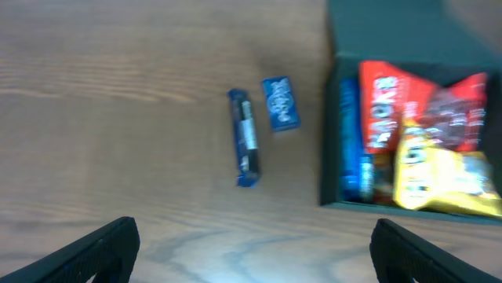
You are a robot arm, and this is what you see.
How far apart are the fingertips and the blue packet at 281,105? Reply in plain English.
Right now, the blue packet at 281,105 is 0.278 metres from the gripper tips.
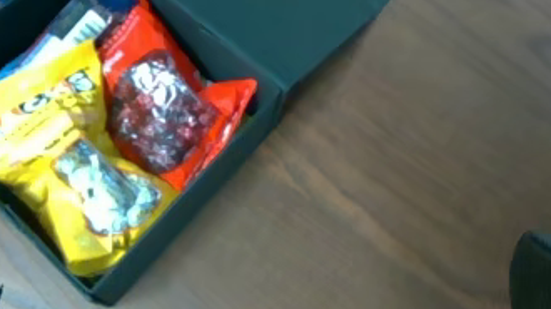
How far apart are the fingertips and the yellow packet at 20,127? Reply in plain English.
Right now, the yellow packet at 20,127 is 0.283 metres from the gripper tips.
